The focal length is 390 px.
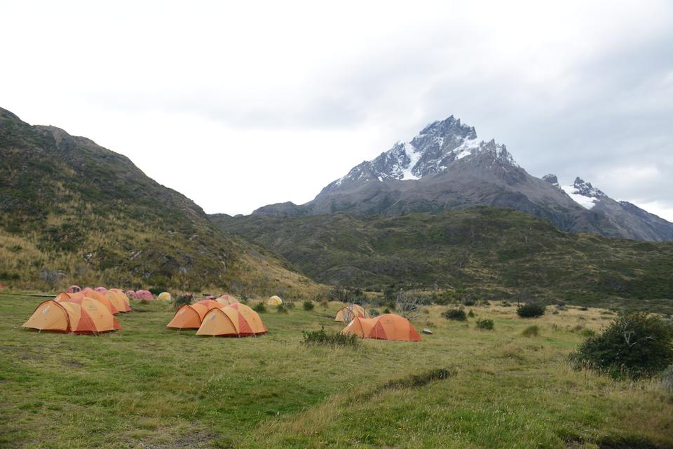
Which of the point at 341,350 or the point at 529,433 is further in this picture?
the point at 341,350

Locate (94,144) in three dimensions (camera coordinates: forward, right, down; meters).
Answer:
(77.19, -47.35, -15.74)

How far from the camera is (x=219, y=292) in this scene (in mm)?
44406

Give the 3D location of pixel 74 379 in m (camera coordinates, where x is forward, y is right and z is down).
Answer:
(9.77, -6.50, 3.83)

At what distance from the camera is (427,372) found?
39.4 feet

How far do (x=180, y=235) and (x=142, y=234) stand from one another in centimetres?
596

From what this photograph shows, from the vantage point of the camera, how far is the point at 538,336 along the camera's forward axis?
23.6 meters

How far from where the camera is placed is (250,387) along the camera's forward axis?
33.0 feet

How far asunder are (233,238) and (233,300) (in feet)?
181

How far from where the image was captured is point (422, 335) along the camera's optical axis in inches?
876

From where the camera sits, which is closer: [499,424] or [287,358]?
[499,424]

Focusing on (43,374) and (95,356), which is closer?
(43,374)

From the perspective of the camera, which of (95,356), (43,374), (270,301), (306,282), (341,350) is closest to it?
(43,374)

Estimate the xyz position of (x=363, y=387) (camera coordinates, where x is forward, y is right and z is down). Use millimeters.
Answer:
(10180, 698, 4215)

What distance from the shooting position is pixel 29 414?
738 centimetres

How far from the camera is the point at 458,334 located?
23672 millimetres

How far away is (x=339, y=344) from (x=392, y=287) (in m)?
53.5

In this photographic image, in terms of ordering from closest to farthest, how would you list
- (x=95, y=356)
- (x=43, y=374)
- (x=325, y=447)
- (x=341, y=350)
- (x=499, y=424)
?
1. (x=325, y=447)
2. (x=499, y=424)
3. (x=43, y=374)
4. (x=95, y=356)
5. (x=341, y=350)

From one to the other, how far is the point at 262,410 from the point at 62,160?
6586 cm

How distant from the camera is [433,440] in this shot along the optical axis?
22.2 ft

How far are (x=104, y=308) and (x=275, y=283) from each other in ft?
128

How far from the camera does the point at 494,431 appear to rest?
7.21 m

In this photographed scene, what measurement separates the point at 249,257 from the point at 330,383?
57.2 metres
